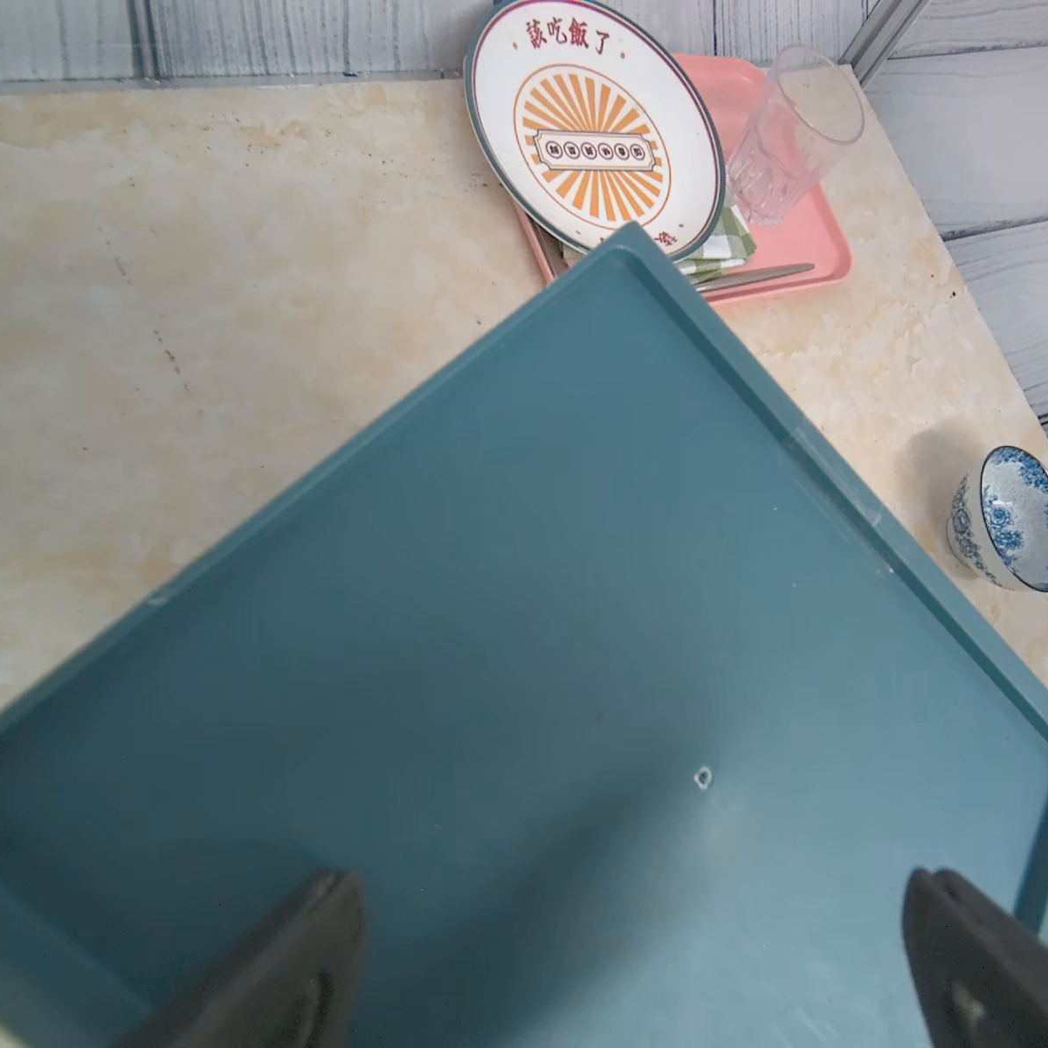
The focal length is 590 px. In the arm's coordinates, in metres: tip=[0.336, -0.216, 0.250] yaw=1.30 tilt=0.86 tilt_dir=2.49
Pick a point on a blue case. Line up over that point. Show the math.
Blue case: at (587, 587)
Going straight down, the gripper lands at: (559, 857)
Offset right in the picture ≈ 0.003 m
Offset up in the picture ≈ 0.052 m
Picture right, in the arm's axes = (cos(yaw), sin(yaw)) = (cos(1.30), sin(1.30)) = (0.267, 0.964)
Picture up, in the arm's axes = (-sin(yaw), cos(yaw)) = (-0.964, 0.267)
Move = offset right · picture right + offset up · picture up = 0.003 · (0.267, 0.964) + 0.052 · (-0.964, 0.267) = (-0.049, 0.017) m
Goal = tip + move = (0.336, -0.216) + (-0.049, 0.017) = (0.287, -0.199) m
Length of the move = √((-0.049)² + 0.017²) = 0.052 m
Lined up before the move (within 0.02 m)? 0.052 ≥ 0.02, so no
